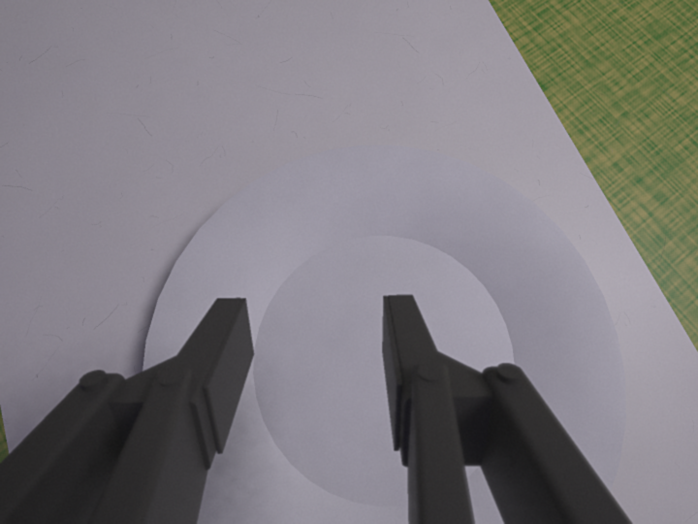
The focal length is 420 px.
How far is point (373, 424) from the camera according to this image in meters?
0.196

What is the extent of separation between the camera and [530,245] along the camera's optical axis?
21.4 cm

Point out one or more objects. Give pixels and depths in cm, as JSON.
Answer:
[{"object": "plate", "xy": [328, 325], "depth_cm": 20.8}]

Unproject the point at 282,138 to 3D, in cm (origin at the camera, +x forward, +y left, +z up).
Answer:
(23.9, 3.8, 7.1)

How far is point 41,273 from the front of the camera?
0.700 ft

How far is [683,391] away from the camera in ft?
0.689

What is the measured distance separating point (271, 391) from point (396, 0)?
0.822ft

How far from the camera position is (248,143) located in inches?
9.36

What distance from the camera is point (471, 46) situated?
0.262 meters

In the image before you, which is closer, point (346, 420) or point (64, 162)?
point (346, 420)

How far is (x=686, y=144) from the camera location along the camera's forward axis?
24.9cm

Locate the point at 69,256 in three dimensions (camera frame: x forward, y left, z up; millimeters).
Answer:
(216, 146, 3)

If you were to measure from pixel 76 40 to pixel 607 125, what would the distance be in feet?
1.067

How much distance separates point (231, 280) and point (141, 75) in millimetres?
143

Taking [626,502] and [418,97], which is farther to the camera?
[418,97]

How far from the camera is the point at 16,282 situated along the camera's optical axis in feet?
0.694

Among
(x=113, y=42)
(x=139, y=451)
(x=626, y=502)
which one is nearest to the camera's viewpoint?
(x=139, y=451)

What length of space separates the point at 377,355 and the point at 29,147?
0.223 meters
